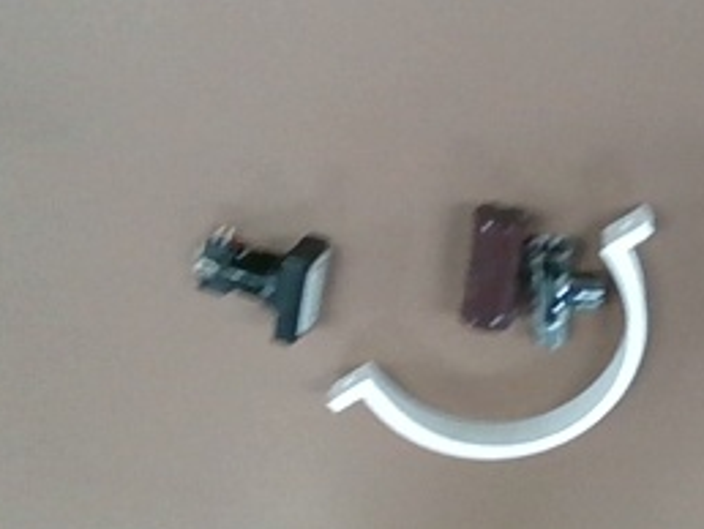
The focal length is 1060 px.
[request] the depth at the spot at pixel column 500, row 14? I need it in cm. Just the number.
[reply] 49.9
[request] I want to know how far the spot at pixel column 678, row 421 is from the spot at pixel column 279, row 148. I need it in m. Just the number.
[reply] 0.265
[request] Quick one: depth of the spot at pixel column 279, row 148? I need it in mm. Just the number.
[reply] 547
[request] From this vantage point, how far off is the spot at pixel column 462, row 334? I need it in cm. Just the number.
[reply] 57.6
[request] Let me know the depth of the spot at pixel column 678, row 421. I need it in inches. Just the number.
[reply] 22.8
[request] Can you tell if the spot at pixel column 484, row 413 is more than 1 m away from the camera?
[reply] No.
